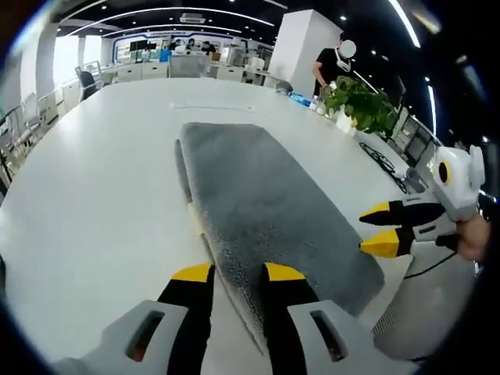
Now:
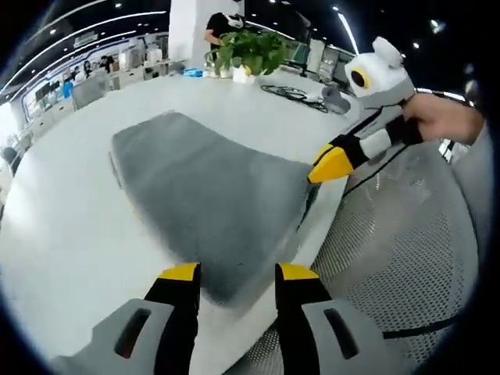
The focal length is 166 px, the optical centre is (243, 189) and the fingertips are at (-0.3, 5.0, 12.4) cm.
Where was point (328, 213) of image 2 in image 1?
[387, 289]
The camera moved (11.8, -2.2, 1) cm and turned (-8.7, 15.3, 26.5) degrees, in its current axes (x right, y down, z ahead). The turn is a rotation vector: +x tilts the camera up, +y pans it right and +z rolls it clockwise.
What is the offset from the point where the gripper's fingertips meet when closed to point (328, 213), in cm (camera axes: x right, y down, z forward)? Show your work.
Same point in image 1: (387, 289)
Lens distortion: too large to triangulate
Depth by eye: about 20.9 cm
Right of the camera: about 11.9 cm
Down from the camera: about 3.4 cm
From the fingertips = (right, down, depth) - fingertips = (11.9, 3.4, 20.9) - (-0.3, 5.0, 12.4) = (12.2, -1.6, 8.5) cm
Between the fingers? no
